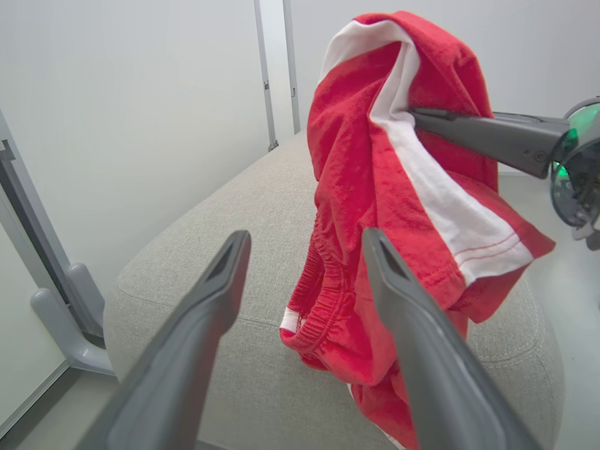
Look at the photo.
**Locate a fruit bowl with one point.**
Fruit bowl not visible

**Any hanging shorts in view?**
Yep

**So which is further, the surface at <182, 99> or the surface at <62, 427>?**
The surface at <182, 99>

